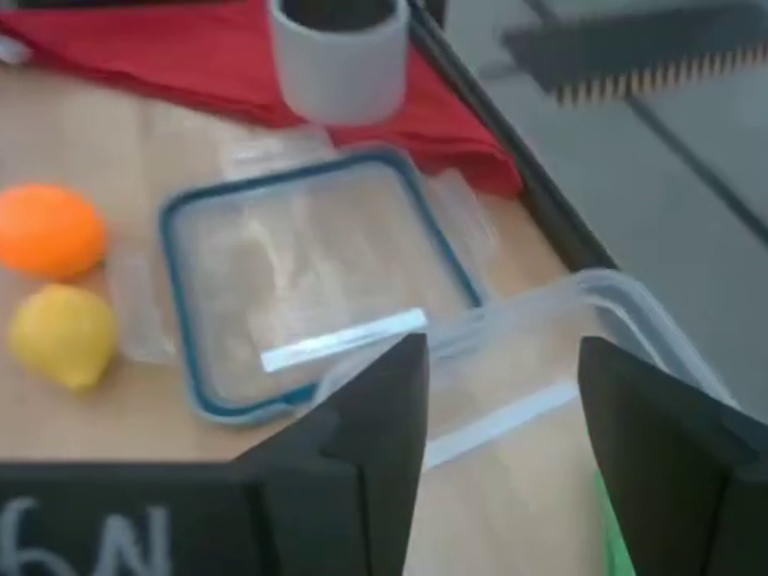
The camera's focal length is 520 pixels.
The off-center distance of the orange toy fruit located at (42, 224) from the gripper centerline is 22.9 centimeters left.
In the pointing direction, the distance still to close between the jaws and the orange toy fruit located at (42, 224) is 17.2 centimeters.
